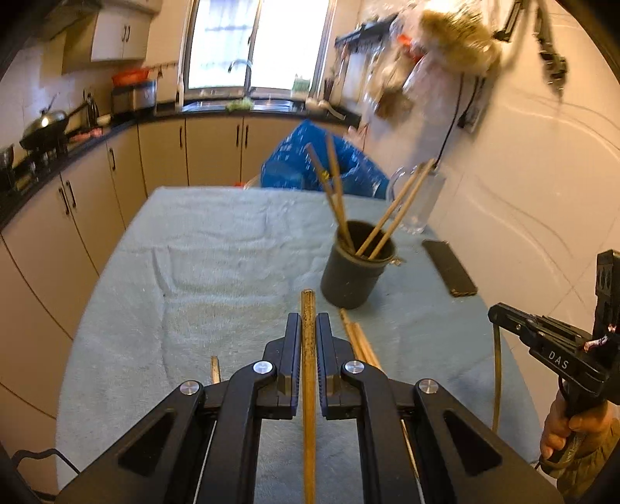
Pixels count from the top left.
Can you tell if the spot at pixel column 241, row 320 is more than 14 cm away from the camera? yes
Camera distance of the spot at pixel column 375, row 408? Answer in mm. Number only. 56
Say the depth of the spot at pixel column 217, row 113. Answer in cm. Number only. 113.6
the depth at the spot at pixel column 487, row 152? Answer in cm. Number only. 45.8
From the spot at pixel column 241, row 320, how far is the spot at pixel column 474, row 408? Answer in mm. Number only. 350
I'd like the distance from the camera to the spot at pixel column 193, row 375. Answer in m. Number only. 0.219
